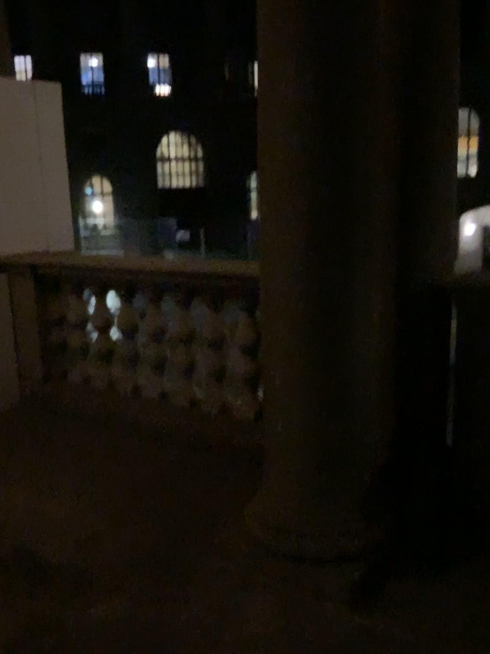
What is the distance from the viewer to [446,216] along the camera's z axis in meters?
2.82

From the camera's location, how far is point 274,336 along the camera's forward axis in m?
2.37

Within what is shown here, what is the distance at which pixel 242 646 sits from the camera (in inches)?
82.6

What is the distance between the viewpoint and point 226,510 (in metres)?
3.03

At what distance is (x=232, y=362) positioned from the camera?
3.57 m

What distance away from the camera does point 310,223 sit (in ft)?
7.36

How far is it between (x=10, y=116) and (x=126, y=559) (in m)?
2.98

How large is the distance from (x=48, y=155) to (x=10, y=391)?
158cm

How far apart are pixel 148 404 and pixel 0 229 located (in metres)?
1.53

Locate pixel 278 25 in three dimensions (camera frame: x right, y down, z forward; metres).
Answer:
(0.10, -0.93, 2.17)

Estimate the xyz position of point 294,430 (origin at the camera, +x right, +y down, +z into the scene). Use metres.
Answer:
(0.17, 0.36, 2.40)

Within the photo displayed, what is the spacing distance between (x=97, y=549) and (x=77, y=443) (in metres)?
1.24

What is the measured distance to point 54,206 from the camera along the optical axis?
4672 mm

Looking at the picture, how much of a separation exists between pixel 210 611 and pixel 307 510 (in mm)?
469

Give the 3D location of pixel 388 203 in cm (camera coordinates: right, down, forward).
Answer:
(55, -47, 268)

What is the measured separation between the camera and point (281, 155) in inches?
87.5

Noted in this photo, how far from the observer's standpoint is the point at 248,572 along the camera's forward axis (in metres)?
2.45
